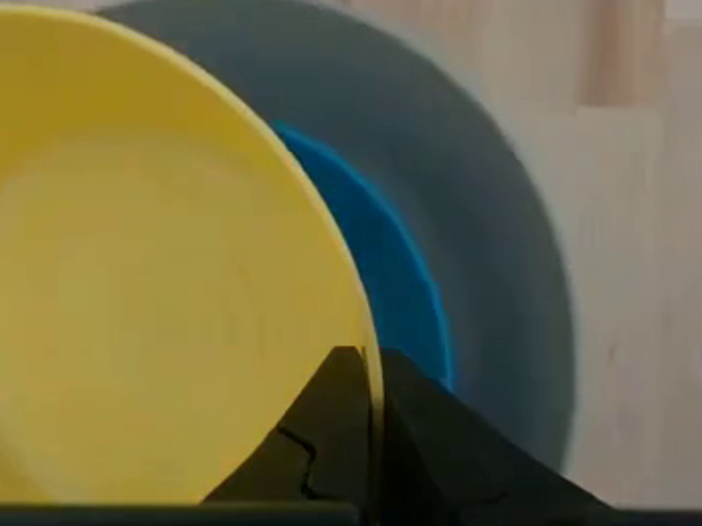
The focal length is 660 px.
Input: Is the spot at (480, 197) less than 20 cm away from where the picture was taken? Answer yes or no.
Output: Yes
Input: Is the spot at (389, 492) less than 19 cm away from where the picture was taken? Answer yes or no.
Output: Yes
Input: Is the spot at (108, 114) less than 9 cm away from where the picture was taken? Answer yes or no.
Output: No
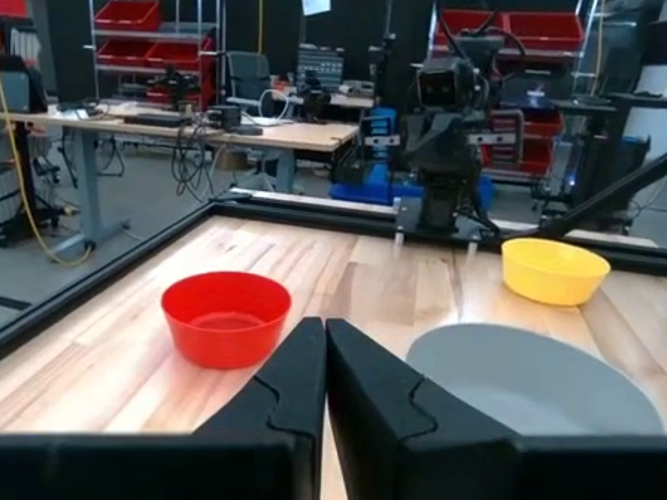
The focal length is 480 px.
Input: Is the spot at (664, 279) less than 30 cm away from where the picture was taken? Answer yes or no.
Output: No
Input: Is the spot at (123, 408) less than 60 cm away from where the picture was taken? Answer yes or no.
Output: Yes
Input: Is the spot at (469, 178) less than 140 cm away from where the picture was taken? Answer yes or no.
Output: Yes
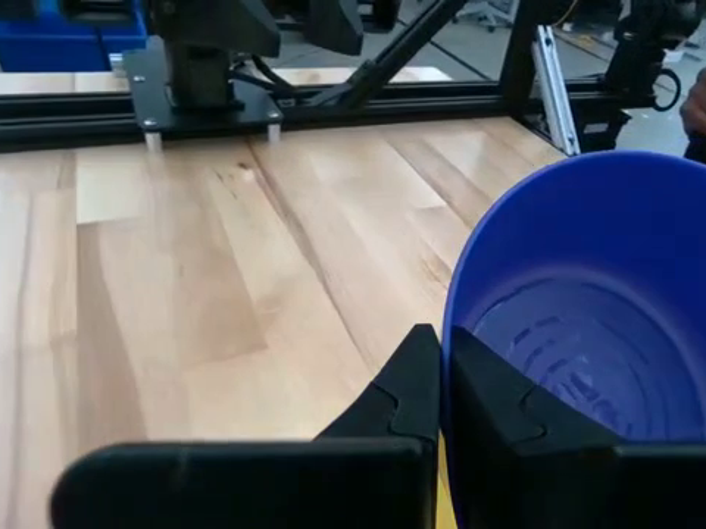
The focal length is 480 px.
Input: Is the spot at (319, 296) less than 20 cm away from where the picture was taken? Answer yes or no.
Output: No
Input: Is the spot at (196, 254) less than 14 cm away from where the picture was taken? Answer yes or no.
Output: No
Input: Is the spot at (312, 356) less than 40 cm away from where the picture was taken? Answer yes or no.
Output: Yes
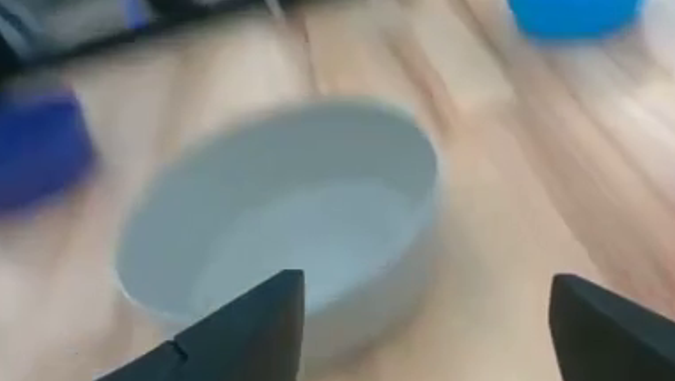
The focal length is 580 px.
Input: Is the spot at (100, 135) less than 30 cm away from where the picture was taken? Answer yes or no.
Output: No
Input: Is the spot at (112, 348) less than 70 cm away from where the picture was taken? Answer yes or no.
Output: Yes
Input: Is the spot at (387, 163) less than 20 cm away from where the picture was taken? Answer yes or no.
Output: No
